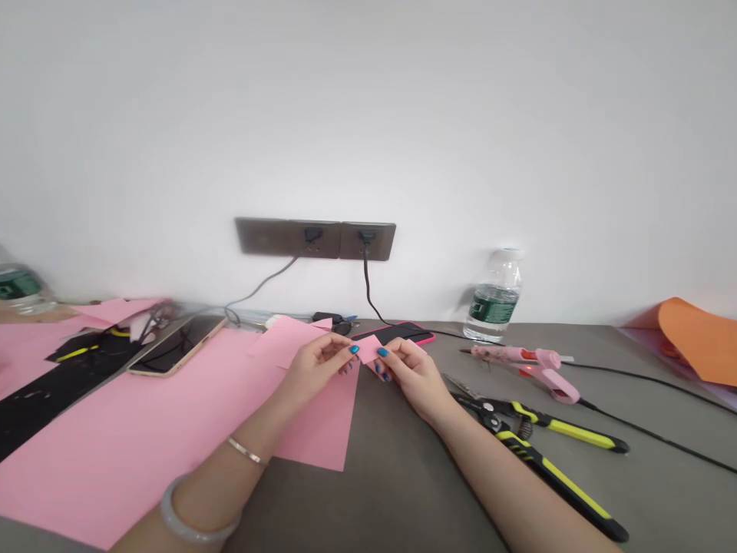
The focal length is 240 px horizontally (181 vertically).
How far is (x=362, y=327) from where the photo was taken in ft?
1.549

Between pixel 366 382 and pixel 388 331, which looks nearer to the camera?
pixel 366 382

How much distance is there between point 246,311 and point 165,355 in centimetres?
17.2

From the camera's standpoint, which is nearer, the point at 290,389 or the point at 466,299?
the point at 290,389

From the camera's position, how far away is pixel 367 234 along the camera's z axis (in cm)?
36.4

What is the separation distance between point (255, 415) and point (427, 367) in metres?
0.209

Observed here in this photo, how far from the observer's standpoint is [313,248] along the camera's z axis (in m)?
0.392

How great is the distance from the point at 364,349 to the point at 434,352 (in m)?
0.161

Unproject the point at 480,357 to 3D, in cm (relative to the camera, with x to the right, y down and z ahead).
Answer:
(16.7, 16.5, 39.5)

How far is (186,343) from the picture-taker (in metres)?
0.442

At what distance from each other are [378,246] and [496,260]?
7.59 inches

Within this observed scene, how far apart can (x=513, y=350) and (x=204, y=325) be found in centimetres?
58.6

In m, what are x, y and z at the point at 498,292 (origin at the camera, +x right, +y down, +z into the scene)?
(0.209, 0.036, 0.432)

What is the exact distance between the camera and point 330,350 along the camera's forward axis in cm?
33.1

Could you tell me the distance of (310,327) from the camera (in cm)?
42.5

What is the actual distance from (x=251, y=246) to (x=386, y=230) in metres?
0.221

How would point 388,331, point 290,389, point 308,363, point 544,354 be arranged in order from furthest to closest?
point 388,331, point 544,354, point 308,363, point 290,389

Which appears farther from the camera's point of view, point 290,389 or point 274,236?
point 274,236

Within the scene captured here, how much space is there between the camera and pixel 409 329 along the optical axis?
1.510 feet

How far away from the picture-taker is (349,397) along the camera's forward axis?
12.69 inches

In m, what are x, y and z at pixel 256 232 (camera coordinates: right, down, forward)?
(-0.180, -0.093, 0.359)

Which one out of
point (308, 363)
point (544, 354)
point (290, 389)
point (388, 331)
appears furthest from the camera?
point (388, 331)

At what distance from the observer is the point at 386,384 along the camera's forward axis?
0.347 metres
